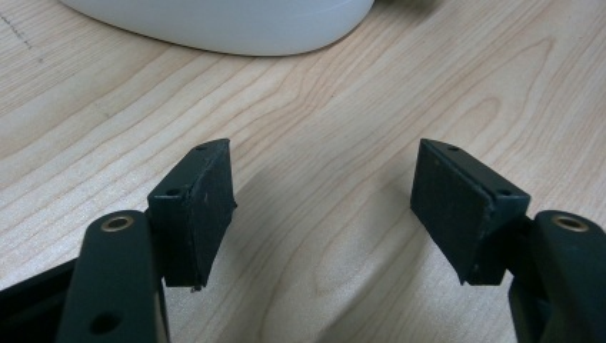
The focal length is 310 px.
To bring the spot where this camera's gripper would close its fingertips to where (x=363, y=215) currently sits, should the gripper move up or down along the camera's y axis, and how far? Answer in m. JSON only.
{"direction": "down", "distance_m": 0.019}

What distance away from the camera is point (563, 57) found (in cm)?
13.7

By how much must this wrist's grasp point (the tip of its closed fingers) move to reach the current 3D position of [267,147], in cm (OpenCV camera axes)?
(-1.8, -0.4, 0.8)

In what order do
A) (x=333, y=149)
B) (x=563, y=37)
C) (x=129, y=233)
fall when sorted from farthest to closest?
1. (x=563, y=37)
2. (x=333, y=149)
3. (x=129, y=233)

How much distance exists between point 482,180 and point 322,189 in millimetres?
52

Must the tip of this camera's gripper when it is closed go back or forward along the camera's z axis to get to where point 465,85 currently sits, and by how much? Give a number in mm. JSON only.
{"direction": "forward", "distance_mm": 22}

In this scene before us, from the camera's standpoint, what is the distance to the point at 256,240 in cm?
10.1

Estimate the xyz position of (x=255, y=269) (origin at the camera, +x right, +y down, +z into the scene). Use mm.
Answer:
(-15, 31, 97)

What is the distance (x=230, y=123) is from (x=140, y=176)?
3.7cm

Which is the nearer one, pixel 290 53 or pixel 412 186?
pixel 412 186

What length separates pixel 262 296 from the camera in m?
0.093

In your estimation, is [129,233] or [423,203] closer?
[129,233]

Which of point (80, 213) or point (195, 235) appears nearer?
point (195, 235)

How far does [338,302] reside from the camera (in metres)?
0.093

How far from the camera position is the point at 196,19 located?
120 millimetres

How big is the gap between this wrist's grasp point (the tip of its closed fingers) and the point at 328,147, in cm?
1.0

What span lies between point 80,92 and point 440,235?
0.144m

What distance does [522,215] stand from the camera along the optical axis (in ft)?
0.214

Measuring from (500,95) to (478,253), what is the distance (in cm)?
8.9

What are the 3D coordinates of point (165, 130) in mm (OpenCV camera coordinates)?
(-53, -16, 118)

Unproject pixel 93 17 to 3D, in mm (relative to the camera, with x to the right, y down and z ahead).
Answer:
(-99, -72, 145)

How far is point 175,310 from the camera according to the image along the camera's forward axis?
0.300ft

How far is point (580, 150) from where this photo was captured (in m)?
0.116

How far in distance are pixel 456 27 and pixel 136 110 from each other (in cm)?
14.6

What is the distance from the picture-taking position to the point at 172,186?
0.229 feet

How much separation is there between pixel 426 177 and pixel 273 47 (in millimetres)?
82

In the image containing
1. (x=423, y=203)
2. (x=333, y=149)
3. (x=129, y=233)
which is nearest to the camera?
(x=129, y=233)
